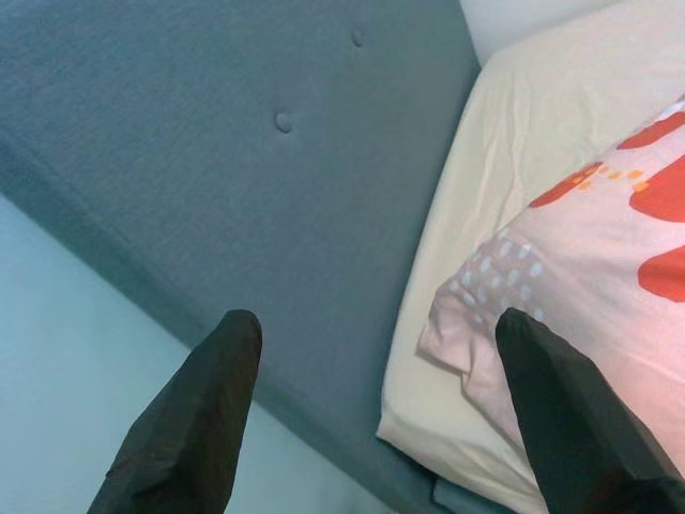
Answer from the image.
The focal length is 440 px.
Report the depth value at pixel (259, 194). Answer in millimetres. 435 millimetres.
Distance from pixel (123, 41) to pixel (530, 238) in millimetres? 367 millimetres.
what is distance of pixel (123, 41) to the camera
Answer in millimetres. 325 millimetres.
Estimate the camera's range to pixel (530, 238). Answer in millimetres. 390 millimetres.
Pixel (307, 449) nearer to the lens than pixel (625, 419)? Nope.
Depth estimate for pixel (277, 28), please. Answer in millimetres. 451 millimetres.
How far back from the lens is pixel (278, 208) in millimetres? 455 millimetres.
